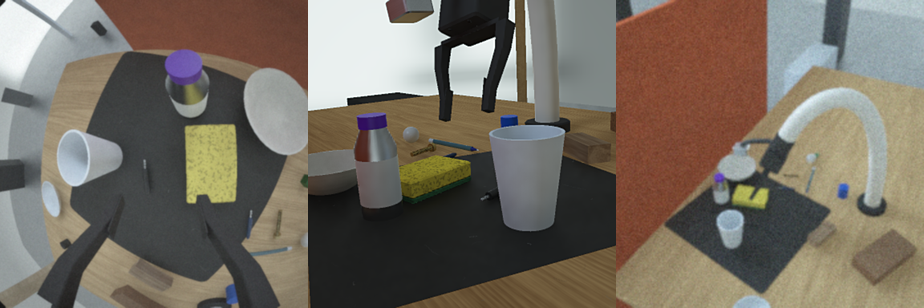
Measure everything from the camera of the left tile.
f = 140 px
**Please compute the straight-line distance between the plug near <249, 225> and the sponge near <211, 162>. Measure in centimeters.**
12.8 cm.

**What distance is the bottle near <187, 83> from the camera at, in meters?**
0.101 m.

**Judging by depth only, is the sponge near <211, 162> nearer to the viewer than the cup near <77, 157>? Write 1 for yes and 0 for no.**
1

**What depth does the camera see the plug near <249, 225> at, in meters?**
0.159 m.

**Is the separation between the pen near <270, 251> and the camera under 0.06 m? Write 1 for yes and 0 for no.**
0

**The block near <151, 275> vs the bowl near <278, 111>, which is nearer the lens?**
The bowl.

